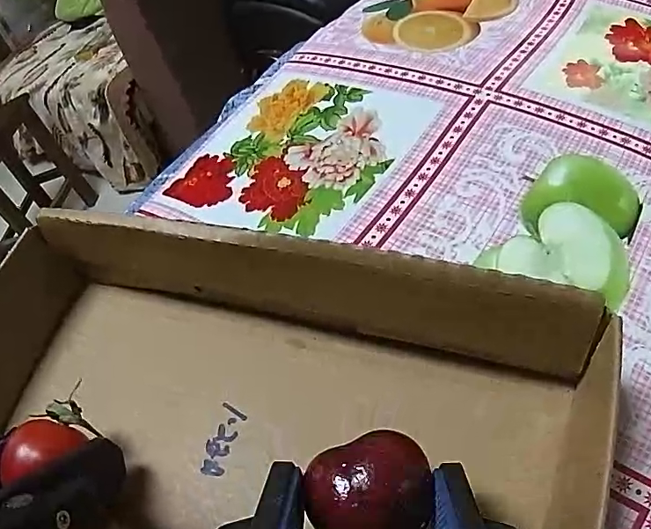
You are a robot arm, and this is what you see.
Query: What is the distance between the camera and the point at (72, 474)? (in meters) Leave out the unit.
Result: 0.127
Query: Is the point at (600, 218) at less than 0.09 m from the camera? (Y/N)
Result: N
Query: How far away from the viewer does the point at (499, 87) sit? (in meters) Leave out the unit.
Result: 0.219
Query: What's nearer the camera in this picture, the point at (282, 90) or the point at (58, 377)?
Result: point at (58, 377)
